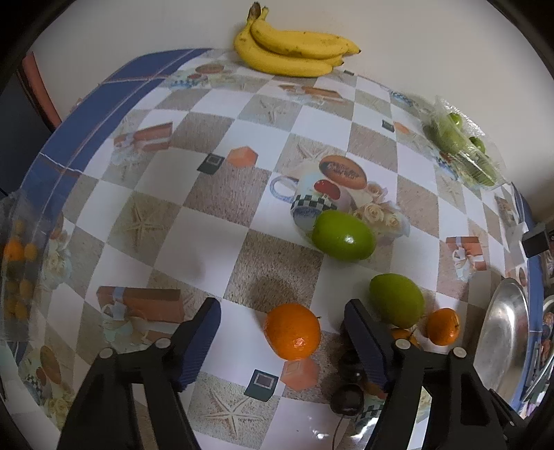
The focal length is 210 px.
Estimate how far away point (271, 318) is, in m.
0.130
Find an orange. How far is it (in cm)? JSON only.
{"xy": [291, 327], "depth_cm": 12.3}
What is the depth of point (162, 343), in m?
0.069
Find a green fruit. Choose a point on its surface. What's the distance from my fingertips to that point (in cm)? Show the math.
Where the fingertips would meet: at (280, 299), depth: about 13.1 cm
Green fruit: at (339, 235), depth: about 15.1 cm
Ahead = object depth - fingertip depth = 15.1 - 13.1 = 2.0 cm
Right of the fingertips: about 4.3 cm
Down from the fingertips: about -4.1 cm
Total distance = sqrt(ahead^2 + right^2 + down^2) = sqrt(2.0^2 + 4.3^2 + (-4.1)^2) = 6.3 cm
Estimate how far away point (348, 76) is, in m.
0.293
